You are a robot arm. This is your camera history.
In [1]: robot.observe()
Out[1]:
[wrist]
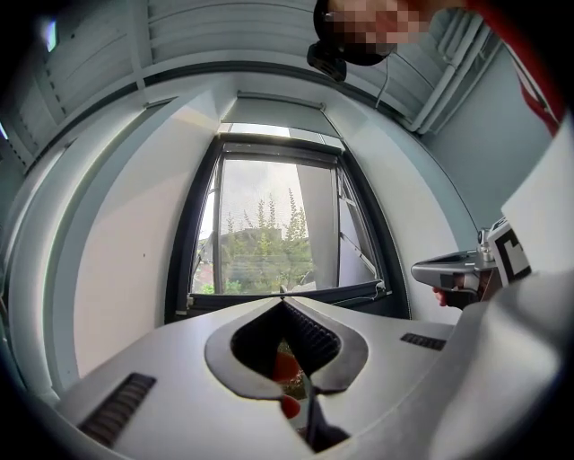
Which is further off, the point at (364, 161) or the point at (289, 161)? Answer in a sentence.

The point at (289, 161) is the more distant one.

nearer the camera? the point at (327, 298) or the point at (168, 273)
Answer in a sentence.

The point at (168, 273) sits closer.

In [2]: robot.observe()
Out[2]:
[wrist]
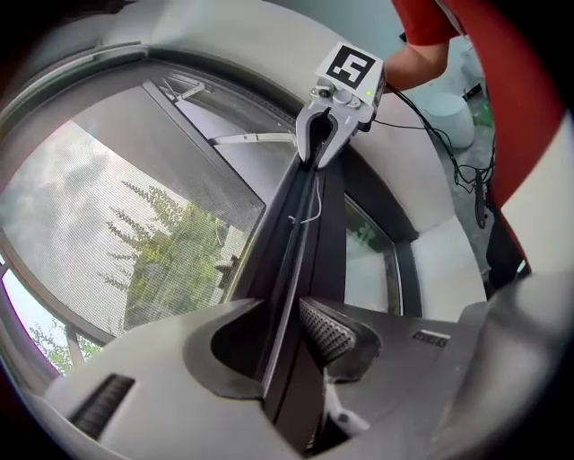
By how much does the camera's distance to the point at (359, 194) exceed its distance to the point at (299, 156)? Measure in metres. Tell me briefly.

Something like 0.293 m.

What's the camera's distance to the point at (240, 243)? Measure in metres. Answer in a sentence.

The camera is 0.496 m from the point at (240, 243).

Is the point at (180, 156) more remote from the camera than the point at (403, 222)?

No

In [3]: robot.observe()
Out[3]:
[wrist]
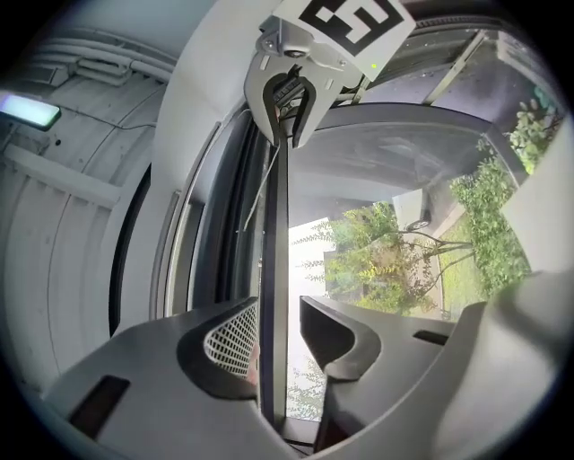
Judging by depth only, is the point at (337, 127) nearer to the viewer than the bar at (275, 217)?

No

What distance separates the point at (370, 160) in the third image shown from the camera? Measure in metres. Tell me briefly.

0.250 m from the camera.

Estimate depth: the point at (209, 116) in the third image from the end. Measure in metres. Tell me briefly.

Depth: 0.430 m.

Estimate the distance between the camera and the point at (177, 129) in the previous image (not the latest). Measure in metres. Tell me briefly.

Roughly 0.352 m from the viewpoint.

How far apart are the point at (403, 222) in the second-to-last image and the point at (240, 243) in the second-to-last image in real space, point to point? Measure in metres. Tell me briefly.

Looks like 0.750 m.

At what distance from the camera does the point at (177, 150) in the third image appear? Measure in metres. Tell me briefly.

About 0.411 m from the camera.

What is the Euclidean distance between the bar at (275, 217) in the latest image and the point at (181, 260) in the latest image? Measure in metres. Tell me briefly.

Roughly 0.738 m in a straight line.

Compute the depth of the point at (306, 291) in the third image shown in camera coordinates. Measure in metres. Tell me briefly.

Maybe 0.197 m.

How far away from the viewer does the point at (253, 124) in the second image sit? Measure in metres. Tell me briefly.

0.363 m, roughly.

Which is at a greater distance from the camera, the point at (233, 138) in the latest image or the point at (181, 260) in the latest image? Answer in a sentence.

I think the point at (181, 260) in the latest image.

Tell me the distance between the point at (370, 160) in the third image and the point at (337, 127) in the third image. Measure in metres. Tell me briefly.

Looks like 0.141 m.

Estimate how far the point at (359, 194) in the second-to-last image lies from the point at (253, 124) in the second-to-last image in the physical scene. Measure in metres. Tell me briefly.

approx 0.473 m

